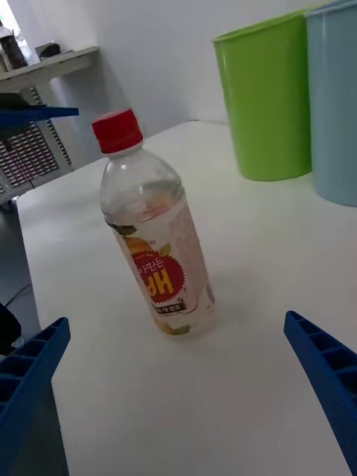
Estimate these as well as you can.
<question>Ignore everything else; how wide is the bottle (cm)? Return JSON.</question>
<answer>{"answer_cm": 6}</answer>
